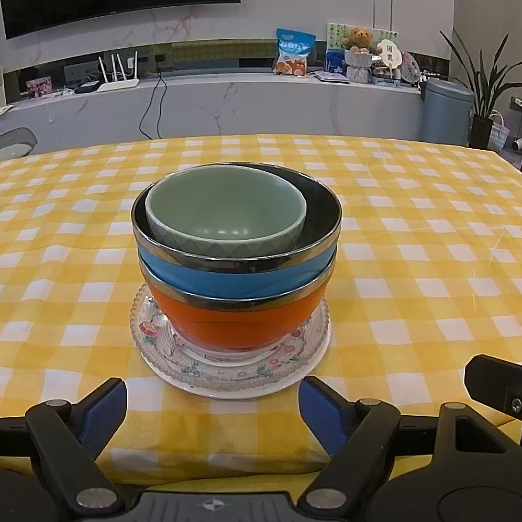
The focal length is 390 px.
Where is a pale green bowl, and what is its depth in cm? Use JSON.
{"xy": [214, 210], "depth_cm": 22.0}
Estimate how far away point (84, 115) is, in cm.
163.4
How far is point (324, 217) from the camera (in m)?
0.204
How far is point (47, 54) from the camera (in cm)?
163.6
